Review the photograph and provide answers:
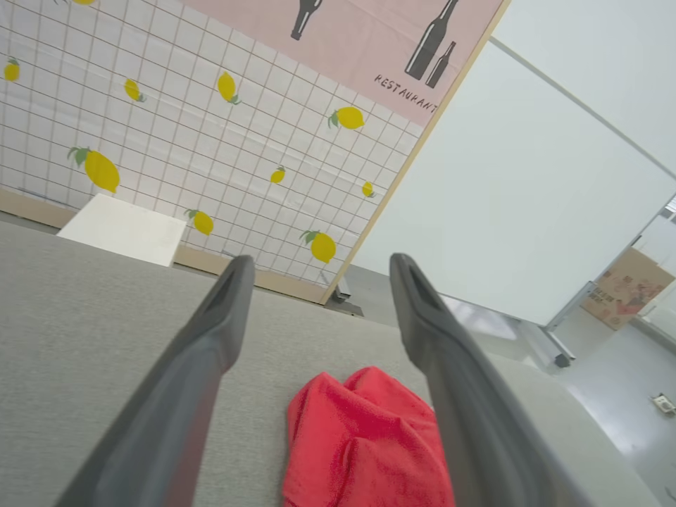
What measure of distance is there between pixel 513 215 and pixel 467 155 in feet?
1.123

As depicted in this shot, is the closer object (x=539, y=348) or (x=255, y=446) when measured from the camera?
(x=255, y=446)

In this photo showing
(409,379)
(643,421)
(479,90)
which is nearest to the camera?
(409,379)

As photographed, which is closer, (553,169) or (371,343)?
(371,343)

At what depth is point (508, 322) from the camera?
1819 mm

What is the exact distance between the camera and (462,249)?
4.498 feet

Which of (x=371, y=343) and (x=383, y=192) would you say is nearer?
(x=371, y=343)

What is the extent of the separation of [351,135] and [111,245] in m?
0.603

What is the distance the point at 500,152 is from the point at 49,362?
126.5 centimetres

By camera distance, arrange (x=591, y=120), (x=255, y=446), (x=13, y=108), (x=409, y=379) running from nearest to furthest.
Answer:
(x=255, y=446) < (x=409, y=379) < (x=13, y=108) < (x=591, y=120)

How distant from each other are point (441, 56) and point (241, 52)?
44.9 cm

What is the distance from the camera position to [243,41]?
0.678 metres

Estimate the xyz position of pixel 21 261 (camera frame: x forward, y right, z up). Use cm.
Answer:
(30.5, -31.2, -0.9)

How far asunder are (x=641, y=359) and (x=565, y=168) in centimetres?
176.4

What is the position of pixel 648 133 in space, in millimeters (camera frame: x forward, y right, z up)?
(1260, 1115, 431)

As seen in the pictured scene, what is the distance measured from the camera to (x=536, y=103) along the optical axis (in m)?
1.093

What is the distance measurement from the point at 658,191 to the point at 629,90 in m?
0.495

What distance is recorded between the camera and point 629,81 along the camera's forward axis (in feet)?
3.715

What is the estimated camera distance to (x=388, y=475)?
26.1 cm

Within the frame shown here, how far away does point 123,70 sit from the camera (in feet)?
2.152

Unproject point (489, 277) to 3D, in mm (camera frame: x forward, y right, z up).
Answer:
(1490, 631, -98)

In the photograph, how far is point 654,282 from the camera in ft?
7.439

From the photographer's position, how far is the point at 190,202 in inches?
33.58
